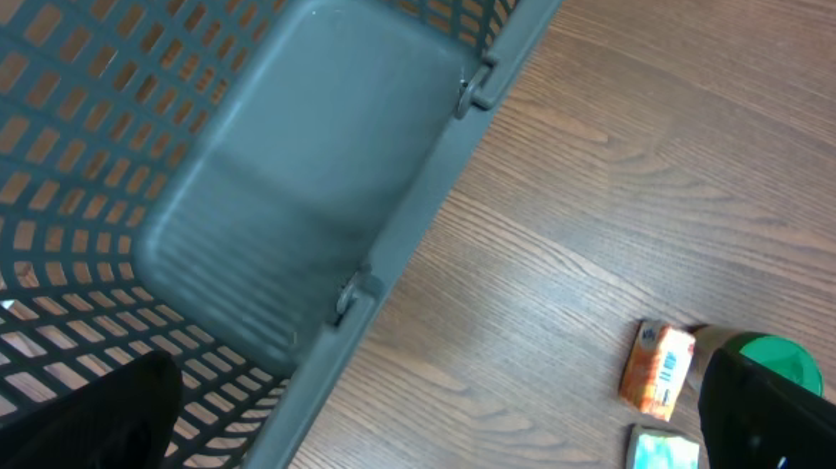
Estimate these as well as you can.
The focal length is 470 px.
To be in line with the basket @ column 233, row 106, the fingertips should slide 0.195 m left.
Relative to the gripper, the green round cap is on the right.
